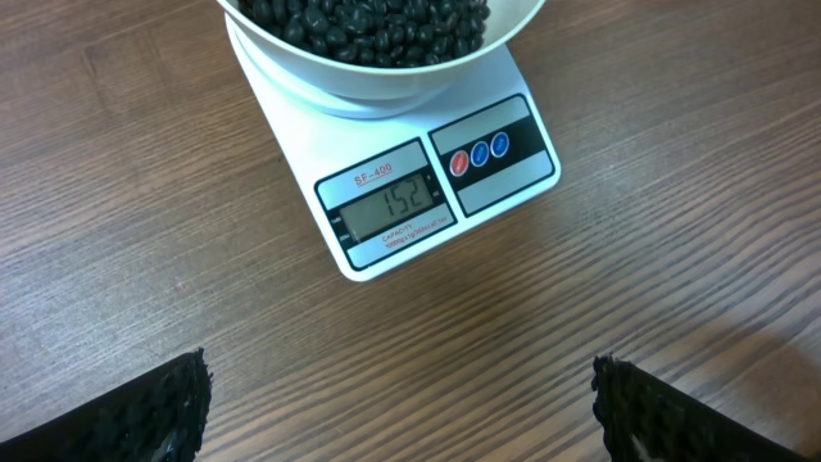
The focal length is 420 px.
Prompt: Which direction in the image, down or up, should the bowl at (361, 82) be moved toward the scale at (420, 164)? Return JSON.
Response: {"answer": "down"}

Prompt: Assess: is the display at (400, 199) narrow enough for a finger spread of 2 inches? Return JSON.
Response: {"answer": true}

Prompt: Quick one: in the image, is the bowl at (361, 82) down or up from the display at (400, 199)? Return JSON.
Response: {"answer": "up"}

